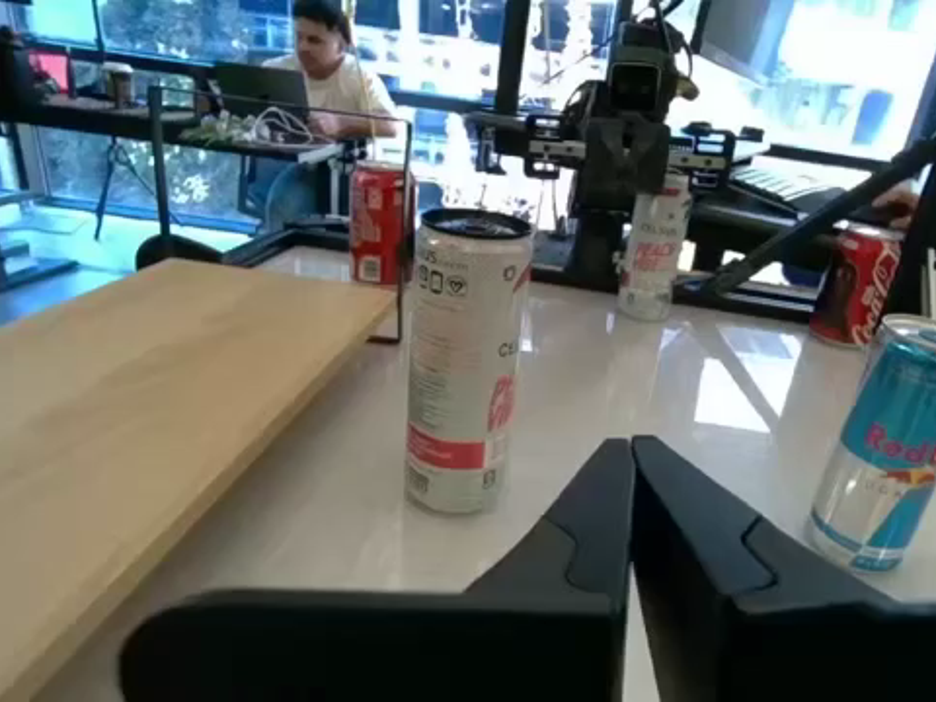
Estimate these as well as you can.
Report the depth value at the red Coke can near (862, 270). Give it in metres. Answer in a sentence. The range from the camera to the red Coke can near (862, 270) is 0.644 metres.
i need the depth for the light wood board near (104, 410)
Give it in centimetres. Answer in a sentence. The light wood board near (104, 410) has a depth from the camera of 31.6 centimetres.
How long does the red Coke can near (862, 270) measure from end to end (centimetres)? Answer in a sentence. The actual length of the red Coke can near (862, 270) is close to 12.4 centimetres.
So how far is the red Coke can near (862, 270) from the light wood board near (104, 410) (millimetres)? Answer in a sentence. In the real scene, the red Coke can near (862, 270) and the light wood board near (104, 410) are separated by 648 millimetres, point to point.
